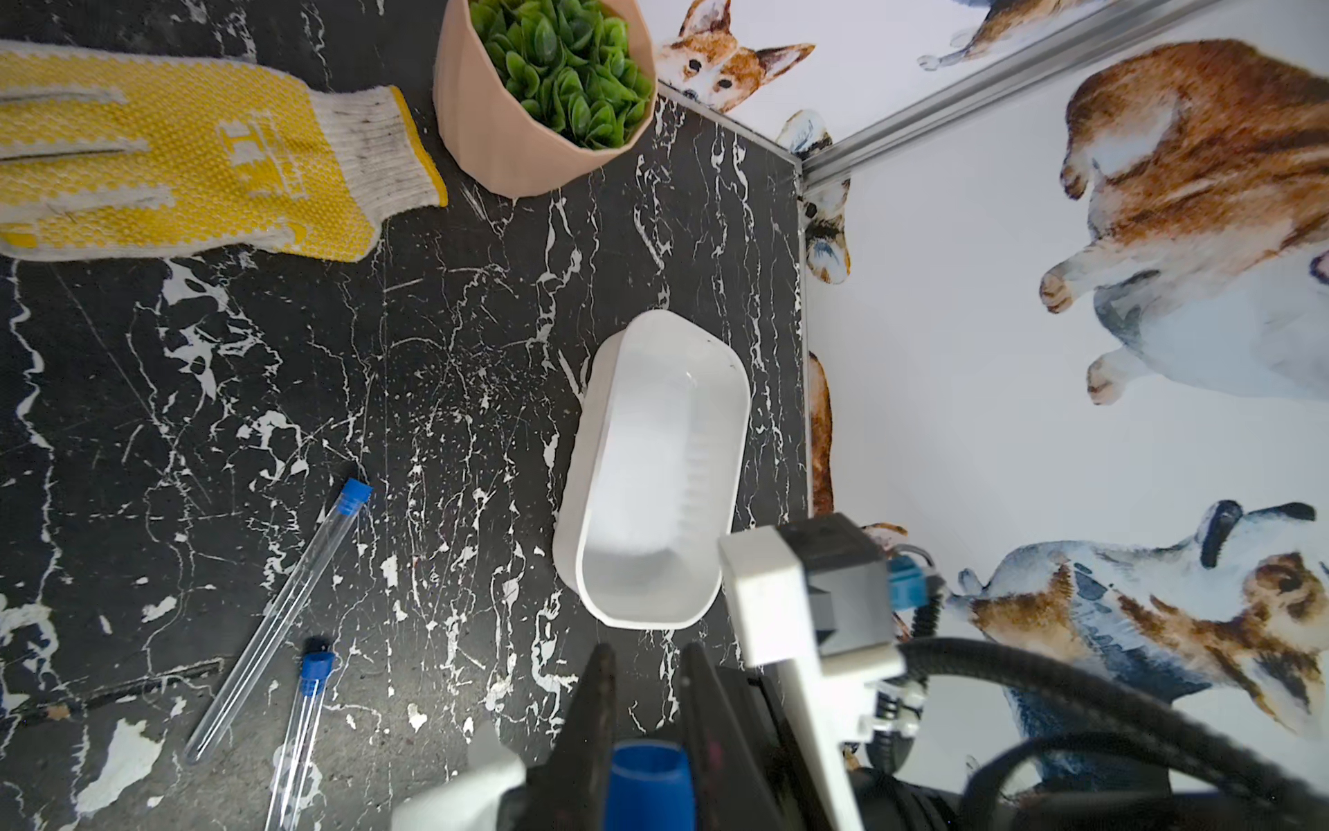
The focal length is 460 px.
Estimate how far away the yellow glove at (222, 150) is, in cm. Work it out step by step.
Physical span ≈ 10.3 cm
Opposite edges: (222, 243), (223, 59)
Span in pixels = sqrt((223 - 222)^2 + (243 - 59)^2) = 184 px
Distance = focal length * physical span / span in pixels = 460 * 10.3 / 184 = 25.8 cm
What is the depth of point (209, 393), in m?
0.269
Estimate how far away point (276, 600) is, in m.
0.280
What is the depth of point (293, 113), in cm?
29.0
